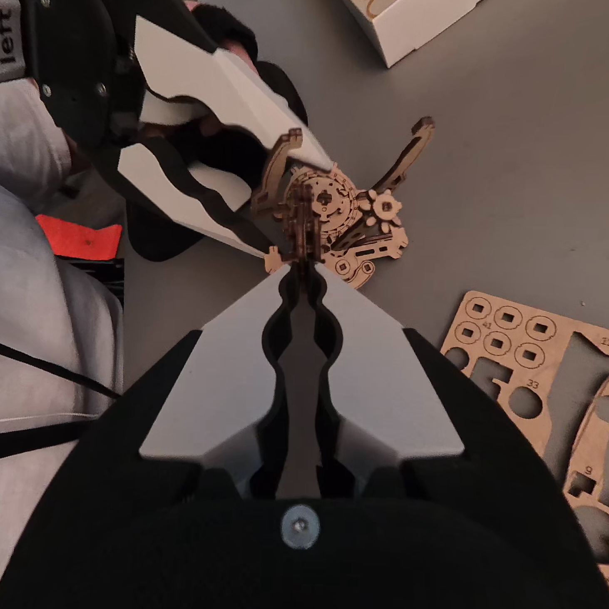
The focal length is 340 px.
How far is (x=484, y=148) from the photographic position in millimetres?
170

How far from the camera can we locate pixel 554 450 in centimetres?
12.7

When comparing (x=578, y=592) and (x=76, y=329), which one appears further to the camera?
(x=76, y=329)

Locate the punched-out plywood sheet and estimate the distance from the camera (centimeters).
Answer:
(581, 438), 12.2 centimeters

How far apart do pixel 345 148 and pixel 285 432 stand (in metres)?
0.178

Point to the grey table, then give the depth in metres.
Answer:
(555,162), 0.151 metres

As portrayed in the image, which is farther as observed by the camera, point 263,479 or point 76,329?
point 76,329

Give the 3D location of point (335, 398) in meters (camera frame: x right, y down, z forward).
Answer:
(0.007, 0.021, 0.076)

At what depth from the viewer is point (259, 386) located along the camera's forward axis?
7.9 centimetres

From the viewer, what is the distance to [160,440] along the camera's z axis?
0.068 metres

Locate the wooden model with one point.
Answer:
(321, 214)

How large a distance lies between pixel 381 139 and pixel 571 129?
94 mm

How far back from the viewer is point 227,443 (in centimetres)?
6.7

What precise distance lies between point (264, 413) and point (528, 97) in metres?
0.199

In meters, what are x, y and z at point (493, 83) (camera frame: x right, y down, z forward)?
(0.101, -0.119, 0.176)

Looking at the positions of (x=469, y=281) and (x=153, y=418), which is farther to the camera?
(x=469, y=281)

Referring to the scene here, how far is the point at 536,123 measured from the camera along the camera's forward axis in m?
0.160

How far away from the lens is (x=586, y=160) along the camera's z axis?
0.145 metres

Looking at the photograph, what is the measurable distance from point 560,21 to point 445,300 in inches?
6.16

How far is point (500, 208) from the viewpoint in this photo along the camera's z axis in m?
0.158
